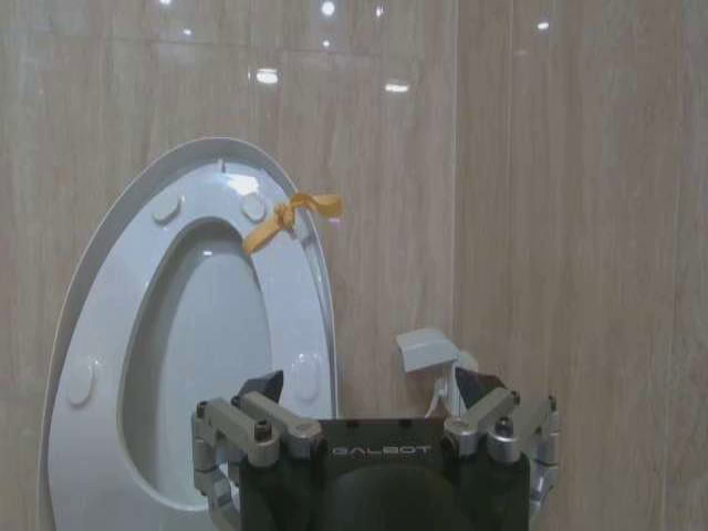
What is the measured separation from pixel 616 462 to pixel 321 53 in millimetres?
773

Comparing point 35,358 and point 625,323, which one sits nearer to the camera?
point 625,323

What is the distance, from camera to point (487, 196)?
0.678m

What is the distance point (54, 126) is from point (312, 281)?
68.7cm

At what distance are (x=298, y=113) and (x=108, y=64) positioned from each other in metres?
0.411

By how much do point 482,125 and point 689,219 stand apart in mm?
448

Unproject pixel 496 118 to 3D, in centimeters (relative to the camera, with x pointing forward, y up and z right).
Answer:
(64.8, 21.3, 26.0)

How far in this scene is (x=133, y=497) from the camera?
0.454 metres

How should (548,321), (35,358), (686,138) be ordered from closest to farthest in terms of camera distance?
(686,138)
(548,321)
(35,358)

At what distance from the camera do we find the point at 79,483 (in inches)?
17.84

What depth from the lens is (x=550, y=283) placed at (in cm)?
47.9

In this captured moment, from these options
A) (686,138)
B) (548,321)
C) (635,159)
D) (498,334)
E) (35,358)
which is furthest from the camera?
(35,358)

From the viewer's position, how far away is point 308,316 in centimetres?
49.5

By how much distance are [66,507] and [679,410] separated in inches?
26.94

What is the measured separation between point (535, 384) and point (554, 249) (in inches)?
5.86

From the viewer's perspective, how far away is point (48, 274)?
763mm

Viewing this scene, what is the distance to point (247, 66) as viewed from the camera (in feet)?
2.600

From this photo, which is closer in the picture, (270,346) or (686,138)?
(686,138)

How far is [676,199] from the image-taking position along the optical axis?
305 millimetres

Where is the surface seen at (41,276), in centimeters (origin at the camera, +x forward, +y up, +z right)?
(76.1, -0.5, -68.0)

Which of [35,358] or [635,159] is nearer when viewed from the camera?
[635,159]

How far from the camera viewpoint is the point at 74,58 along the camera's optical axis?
752mm

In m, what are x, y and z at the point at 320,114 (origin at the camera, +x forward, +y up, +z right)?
(0.818, 0.274, -0.080)
